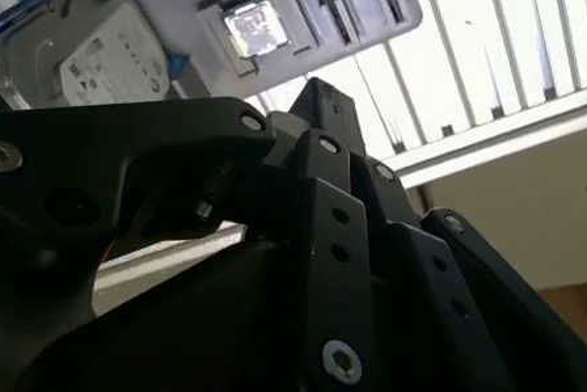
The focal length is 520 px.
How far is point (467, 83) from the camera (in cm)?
38.3
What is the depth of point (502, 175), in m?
1.342
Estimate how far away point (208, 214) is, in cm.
10.5
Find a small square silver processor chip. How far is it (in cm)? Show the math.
Location: (253, 25)
Edges: (245, 4), (265, 54)
Span in the image = sqrt((265 - 245)^2 + (54 - 4)^2) = 54 px
Actual span: about 3.5 cm
Depth = focal length * actual span / span in the image = 520 * 3.5 / 54 = 33.7 cm
